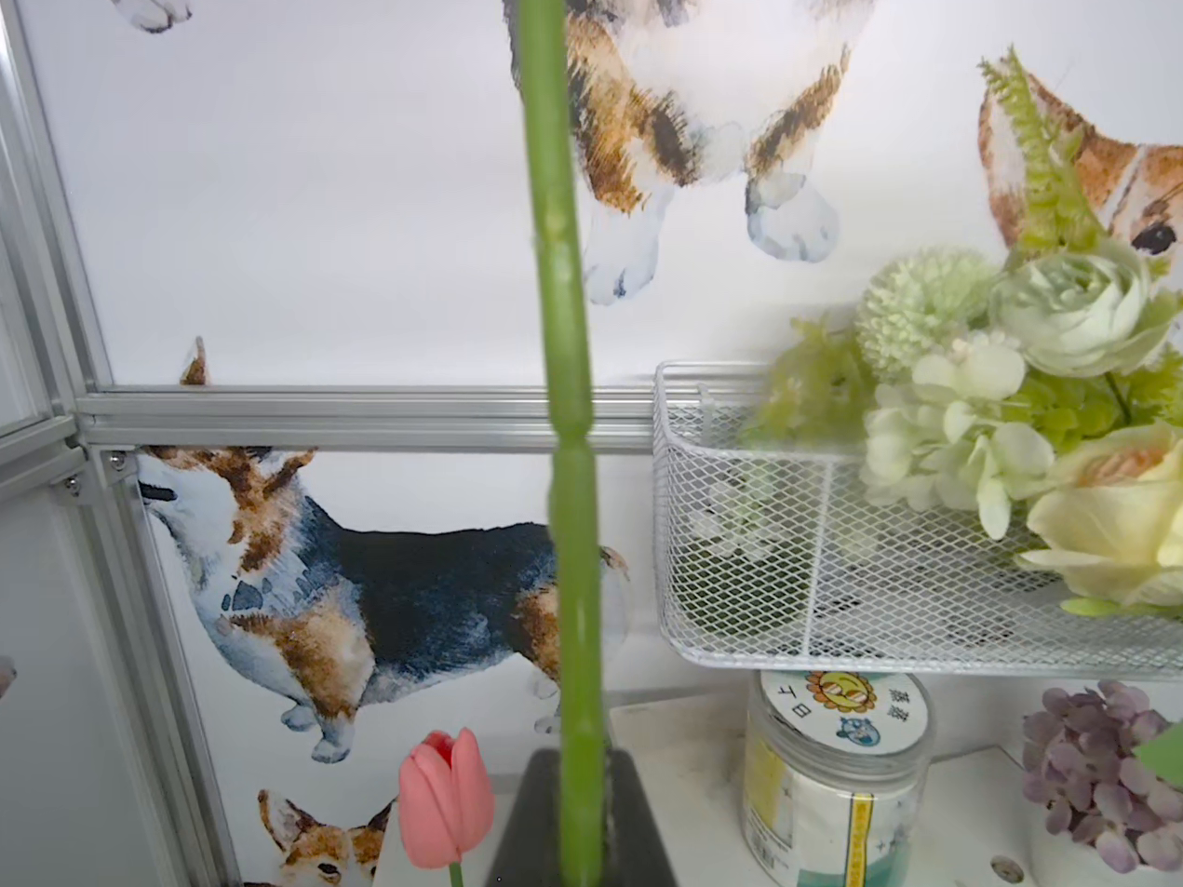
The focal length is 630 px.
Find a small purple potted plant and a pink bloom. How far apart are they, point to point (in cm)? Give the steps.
Small purple potted plant: at (1129, 820), depth ≈ 31.7 cm
Pink bloom: at (447, 797), depth ≈ 23.7 cm
Offset in the image plane ≈ 33.4 cm
Depth offset = 31.7 − 23.7 = 8.0 cm
Distance = √(offset in the image plane² + depth offset²) = √(33.4² + 8.0²) = 34.3 cm
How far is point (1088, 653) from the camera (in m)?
0.288
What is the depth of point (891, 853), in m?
0.288
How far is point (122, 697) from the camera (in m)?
0.460
